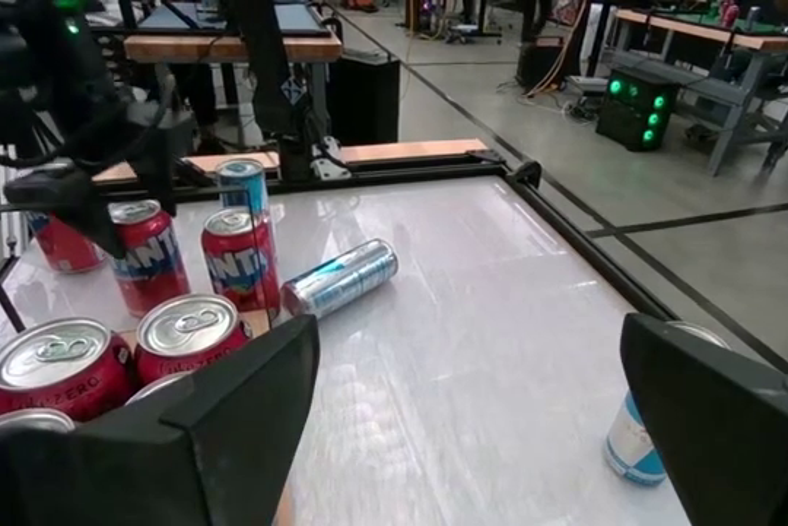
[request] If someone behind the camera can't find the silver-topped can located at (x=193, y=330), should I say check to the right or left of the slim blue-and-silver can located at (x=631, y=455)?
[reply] left
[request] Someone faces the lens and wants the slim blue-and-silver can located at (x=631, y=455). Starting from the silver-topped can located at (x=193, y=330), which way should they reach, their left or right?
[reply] left
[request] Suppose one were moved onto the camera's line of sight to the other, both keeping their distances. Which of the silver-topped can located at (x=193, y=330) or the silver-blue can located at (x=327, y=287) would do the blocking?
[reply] the silver-topped can
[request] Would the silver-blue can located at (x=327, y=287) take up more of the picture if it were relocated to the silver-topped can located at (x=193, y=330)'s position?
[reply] yes
